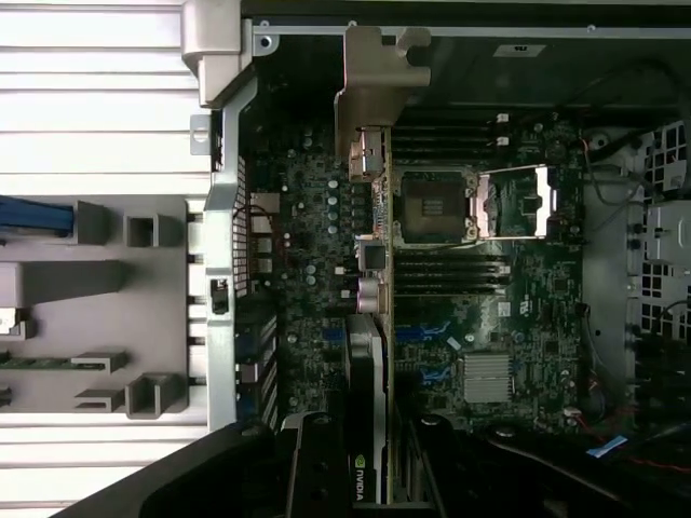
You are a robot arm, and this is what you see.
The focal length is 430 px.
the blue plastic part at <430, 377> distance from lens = 15.2 in
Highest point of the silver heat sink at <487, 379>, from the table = 0.8 in
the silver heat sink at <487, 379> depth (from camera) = 15.5 in
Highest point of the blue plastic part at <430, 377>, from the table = 1.0 in
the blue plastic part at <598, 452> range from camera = 12.1 in
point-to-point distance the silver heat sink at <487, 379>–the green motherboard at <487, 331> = 1.7 in
